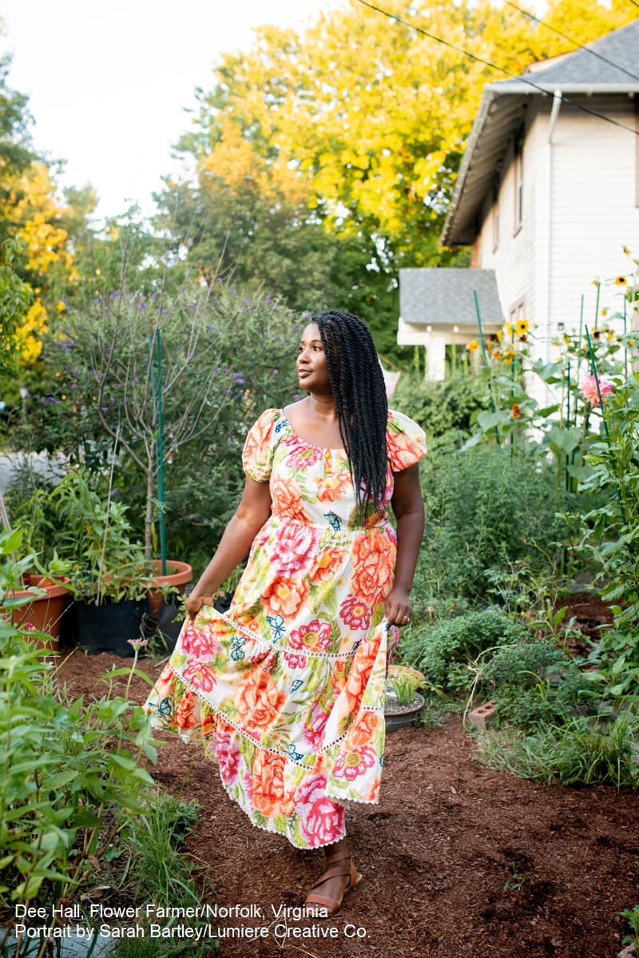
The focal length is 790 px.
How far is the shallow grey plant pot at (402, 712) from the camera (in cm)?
367.2
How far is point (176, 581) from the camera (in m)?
4.961
